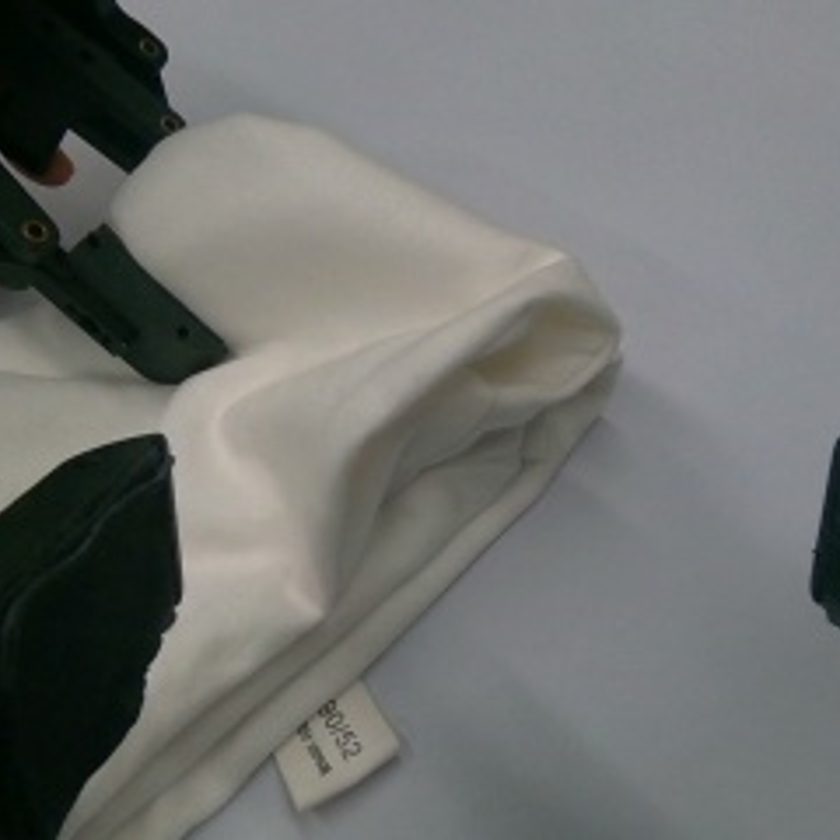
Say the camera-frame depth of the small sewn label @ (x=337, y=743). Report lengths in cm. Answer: ~14.1 cm
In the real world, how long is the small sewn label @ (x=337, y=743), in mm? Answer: ~21 mm
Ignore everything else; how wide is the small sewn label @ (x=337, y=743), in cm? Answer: ~1.5 cm
